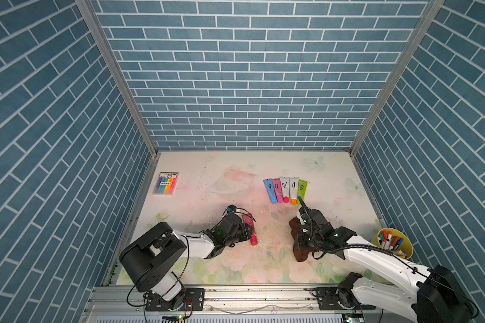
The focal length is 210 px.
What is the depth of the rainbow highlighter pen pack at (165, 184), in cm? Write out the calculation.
Opposite edges: (162, 195), (168, 172)
Physical size ≈ 12.5 cm
Apparent size = √((168 − 162)² + (195 − 172)²) = 24 px
Depth = focal length × physical size / apparent size = 210 × 12.5 / 24 = 109.4 cm
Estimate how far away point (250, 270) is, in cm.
82.4
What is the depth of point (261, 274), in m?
0.812
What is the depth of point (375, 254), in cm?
52.3
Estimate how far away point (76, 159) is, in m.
0.694
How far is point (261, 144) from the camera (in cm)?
124.1
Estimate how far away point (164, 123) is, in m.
1.123
